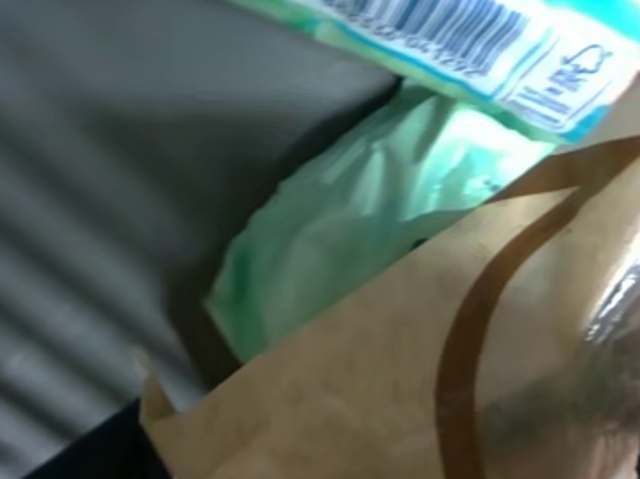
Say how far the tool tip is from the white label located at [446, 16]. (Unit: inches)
2.5in.

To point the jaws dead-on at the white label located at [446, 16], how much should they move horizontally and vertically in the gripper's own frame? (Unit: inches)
Right by 0.3in, up by 2.5in.

